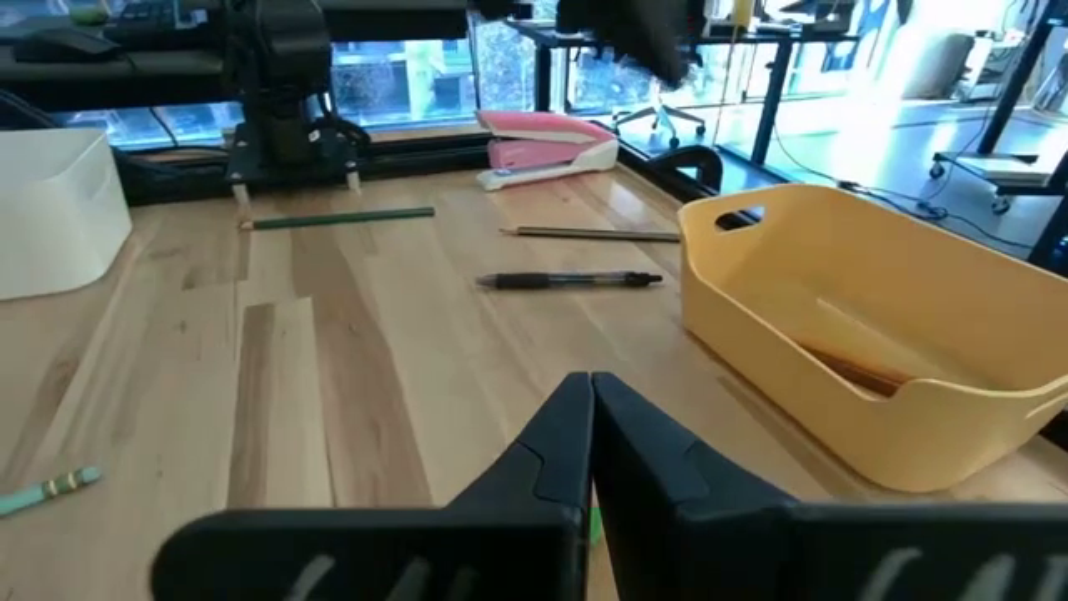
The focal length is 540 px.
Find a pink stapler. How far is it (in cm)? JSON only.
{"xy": [561, 147], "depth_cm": 59.1}
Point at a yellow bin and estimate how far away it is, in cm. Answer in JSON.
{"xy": [843, 277], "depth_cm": 38.7}
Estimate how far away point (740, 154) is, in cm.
343.3
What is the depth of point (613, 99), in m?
3.669
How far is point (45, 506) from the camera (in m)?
0.240
